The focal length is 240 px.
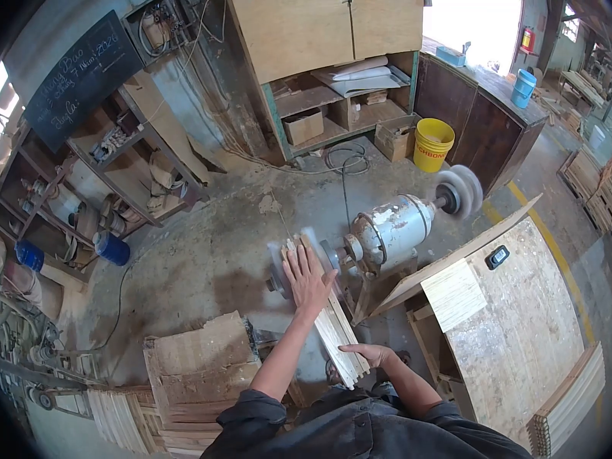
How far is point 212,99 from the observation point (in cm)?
171.3

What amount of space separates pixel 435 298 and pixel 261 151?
6.420 feet

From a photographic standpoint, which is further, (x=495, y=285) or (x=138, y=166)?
(x=138, y=166)

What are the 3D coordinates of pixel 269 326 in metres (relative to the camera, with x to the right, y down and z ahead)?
(-0.237, 0.624, 1.420)

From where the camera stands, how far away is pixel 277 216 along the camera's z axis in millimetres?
1826

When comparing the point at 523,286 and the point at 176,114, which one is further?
the point at 176,114

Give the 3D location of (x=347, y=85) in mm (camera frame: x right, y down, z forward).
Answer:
(295, -1059, 1483)

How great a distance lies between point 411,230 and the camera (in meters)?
0.680

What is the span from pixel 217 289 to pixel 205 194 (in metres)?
0.833

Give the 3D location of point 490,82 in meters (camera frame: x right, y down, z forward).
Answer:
(1.333, -1.068, 1.053)

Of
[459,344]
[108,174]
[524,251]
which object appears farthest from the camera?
[108,174]

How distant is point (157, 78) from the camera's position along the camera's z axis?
4.538ft

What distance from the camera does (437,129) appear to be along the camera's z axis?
5.309 ft

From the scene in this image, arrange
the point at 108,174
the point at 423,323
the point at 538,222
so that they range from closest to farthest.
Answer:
the point at 423,323
the point at 108,174
the point at 538,222

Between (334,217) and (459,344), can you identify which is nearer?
(459,344)

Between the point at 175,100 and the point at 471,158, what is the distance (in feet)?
8.302

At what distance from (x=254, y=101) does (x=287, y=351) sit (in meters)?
1.785

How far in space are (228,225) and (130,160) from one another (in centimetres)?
105.0

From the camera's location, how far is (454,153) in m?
1.604

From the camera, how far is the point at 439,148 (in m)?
1.591

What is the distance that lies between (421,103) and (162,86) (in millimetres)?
2260

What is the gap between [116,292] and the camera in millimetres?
1669

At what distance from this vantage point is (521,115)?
849mm
